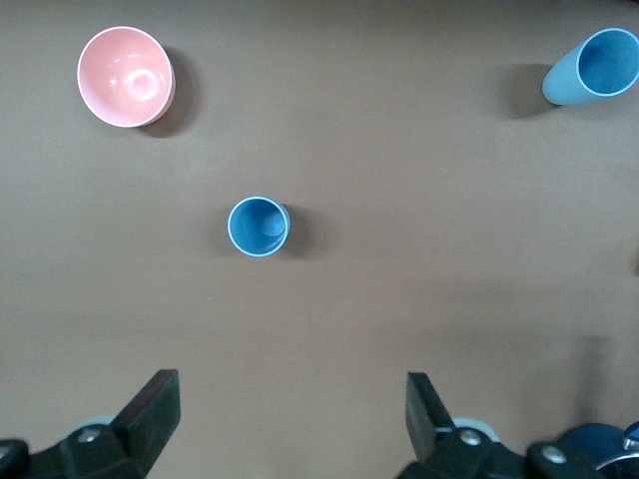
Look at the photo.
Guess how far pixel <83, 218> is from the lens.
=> In this image, the depth of pixel <83, 218> is roughly 62.2 centimeters.
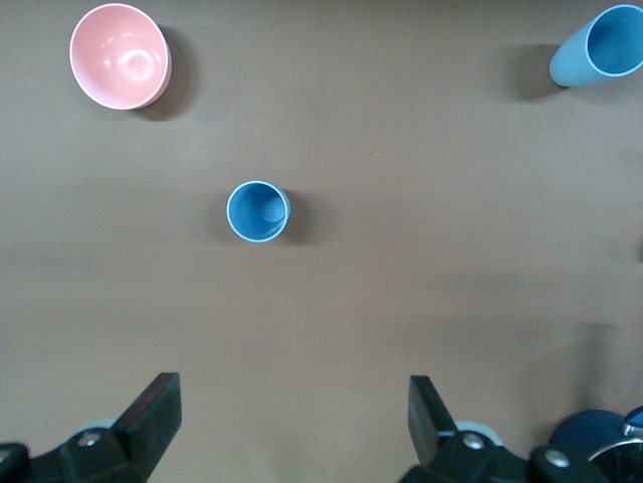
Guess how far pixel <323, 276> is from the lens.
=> In this image, the depth of pixel <323, 276> is roughly 61.8 centimeters.
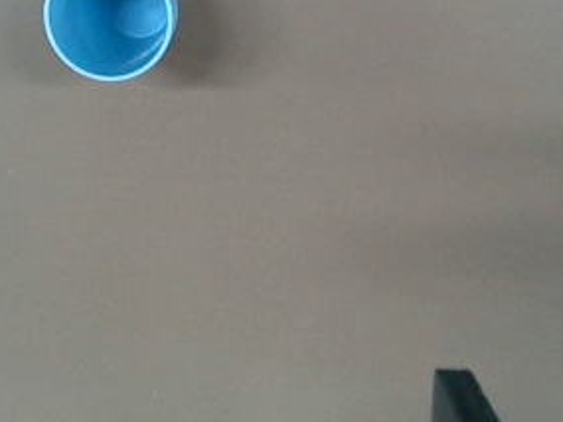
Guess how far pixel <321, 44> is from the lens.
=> In this image, the depth of pixel <321, 44> is roughly 56.2 centimeters.
